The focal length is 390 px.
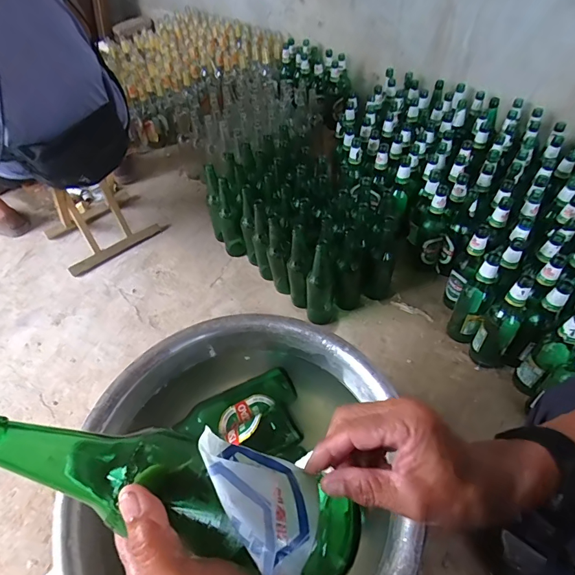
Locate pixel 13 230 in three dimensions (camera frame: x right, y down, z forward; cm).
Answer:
(-92.1, -19.0, 131.9)

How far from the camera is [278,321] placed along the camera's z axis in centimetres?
64.1

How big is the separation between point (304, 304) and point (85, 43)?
2.701ft

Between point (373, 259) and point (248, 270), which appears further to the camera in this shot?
point (248, 270)

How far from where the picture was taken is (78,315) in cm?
109.5

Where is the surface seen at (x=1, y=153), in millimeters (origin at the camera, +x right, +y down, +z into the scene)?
(-643, -302, 883)

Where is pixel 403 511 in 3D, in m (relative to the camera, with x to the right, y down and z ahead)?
(0.074, 0.143, 0.250)

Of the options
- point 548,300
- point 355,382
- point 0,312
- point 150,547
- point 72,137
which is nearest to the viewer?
point 150,547

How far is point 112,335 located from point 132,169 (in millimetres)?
742

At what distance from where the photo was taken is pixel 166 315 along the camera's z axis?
108.5 centimetres

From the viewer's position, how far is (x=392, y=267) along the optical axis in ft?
3.72

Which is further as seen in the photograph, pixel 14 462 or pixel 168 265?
pixel 168 265

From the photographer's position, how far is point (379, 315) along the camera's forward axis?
104.7cm

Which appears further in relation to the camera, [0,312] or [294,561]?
[0,312]

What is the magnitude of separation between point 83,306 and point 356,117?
1.03 m

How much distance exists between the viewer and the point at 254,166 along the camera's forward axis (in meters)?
1.24

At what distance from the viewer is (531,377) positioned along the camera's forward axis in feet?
2.72

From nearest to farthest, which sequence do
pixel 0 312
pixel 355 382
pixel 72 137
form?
pixel 355 382 → pixel 72 137 → pixel 0 312

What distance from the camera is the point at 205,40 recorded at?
191.5cm

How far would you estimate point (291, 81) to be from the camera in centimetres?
178.5

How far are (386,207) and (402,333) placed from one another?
1.093 feet

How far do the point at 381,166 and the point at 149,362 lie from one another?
2.843 feet

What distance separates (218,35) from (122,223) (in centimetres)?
124.8
